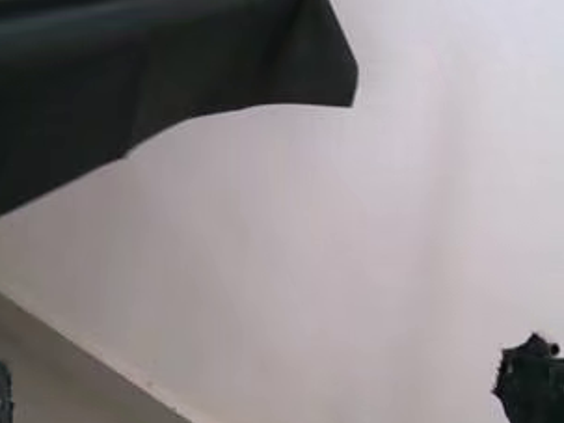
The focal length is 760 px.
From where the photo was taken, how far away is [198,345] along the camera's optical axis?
83.1cm

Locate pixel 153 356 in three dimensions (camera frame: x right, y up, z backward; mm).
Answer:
(-152, -172, -869)

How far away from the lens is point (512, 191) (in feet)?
1.994

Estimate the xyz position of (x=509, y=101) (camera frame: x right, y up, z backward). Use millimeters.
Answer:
(164, 78, -584)

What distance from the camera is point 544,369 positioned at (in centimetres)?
9.6

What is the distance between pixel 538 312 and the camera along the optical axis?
0.637 m

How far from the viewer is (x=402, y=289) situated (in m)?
0.687

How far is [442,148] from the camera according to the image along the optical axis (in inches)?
24.25

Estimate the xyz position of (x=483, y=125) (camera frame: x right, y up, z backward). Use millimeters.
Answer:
(149, 63, -598)

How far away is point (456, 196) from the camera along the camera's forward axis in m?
0.628

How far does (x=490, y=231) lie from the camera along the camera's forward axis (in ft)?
2.065

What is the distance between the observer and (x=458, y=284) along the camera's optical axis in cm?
66.0
